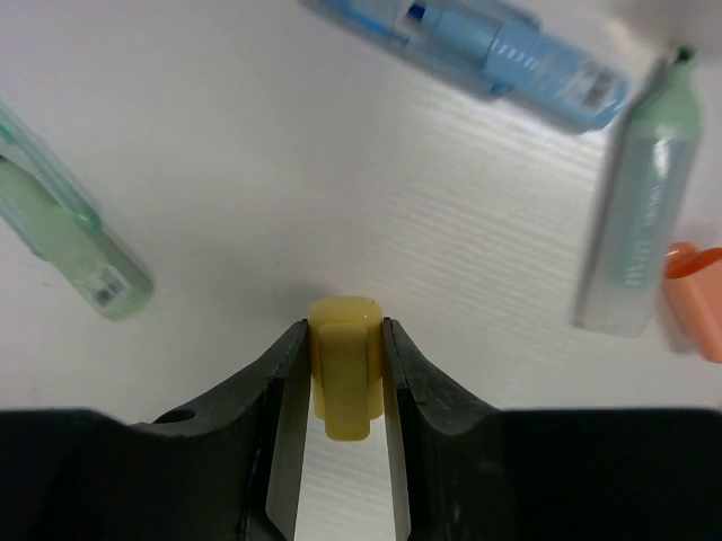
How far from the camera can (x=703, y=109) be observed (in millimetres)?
166

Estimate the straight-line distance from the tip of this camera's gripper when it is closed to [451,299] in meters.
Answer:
0.054

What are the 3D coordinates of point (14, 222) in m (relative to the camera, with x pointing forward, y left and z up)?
(0.176, 0.140, 0.020)

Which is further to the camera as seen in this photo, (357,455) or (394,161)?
(357,455)

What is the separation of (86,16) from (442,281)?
6.72 inches

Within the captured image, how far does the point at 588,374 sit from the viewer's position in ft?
0.615

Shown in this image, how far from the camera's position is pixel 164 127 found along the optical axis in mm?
174

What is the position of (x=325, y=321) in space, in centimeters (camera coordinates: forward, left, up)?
(13.4, 1.1, -1.4)

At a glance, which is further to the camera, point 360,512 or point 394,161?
point 360,512

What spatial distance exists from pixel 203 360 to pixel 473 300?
118 millimetres

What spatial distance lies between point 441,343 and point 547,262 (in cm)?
5.4

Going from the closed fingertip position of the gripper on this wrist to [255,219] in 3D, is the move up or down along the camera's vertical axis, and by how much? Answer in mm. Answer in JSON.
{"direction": "up", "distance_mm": 41}

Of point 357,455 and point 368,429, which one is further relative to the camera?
point 357,455

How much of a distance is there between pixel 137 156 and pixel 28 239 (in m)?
0.054

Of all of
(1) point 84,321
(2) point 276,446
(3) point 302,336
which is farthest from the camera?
(1) point 84,321

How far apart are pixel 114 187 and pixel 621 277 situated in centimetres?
20.8

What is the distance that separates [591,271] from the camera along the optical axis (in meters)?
0.179

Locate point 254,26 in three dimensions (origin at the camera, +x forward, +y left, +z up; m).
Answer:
(0.165, 0.041, 0.093)

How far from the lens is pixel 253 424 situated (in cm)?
7.2

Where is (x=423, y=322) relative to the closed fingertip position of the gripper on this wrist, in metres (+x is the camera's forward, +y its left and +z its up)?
(0.037, -0.030, -0.001)

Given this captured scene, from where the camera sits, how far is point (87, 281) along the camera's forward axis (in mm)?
175

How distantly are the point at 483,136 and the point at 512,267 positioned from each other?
5.3 cm

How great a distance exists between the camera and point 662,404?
0.189 m

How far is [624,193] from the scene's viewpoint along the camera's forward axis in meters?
0.171

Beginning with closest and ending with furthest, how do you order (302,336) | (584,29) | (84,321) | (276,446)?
(276,446) → (302,336) → (584,29) → (84,321)

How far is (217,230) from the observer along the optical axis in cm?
18.1

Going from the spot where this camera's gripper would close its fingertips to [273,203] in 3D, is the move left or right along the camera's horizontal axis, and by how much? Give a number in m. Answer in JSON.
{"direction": "left", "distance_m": 0.031}
